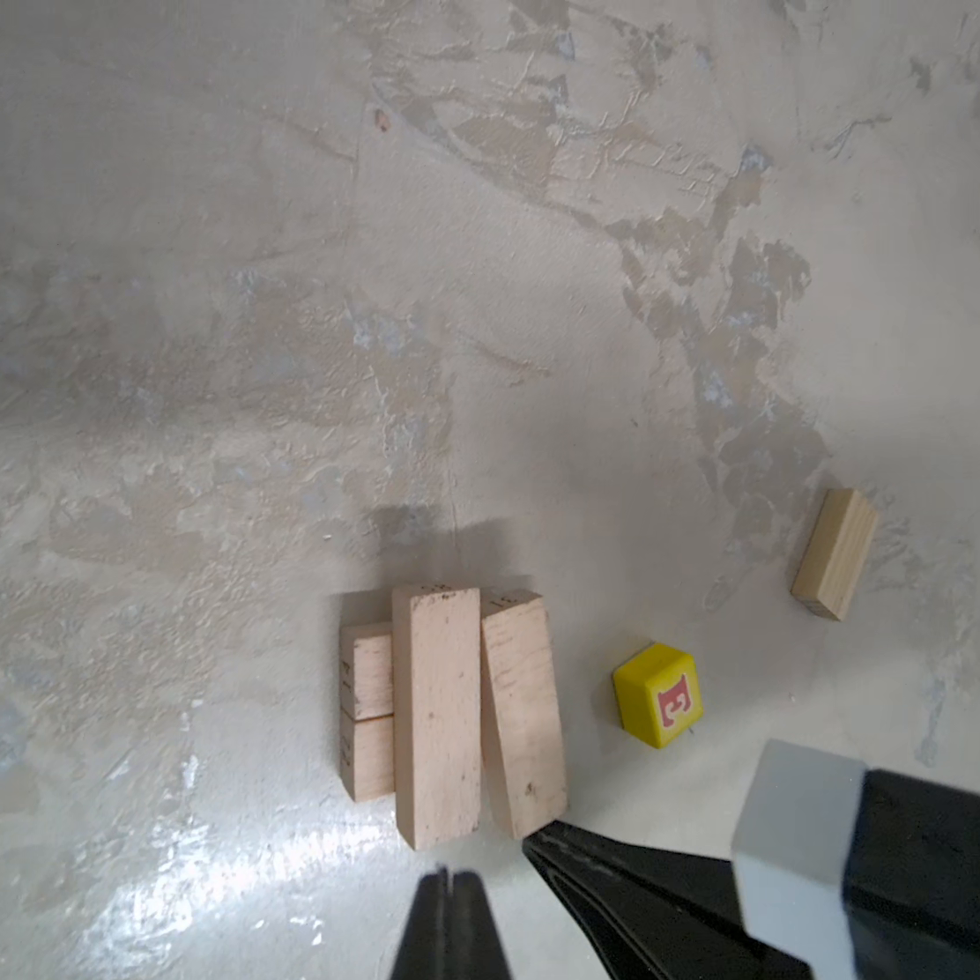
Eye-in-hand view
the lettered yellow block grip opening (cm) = 3.5
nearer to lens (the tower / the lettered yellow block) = tower
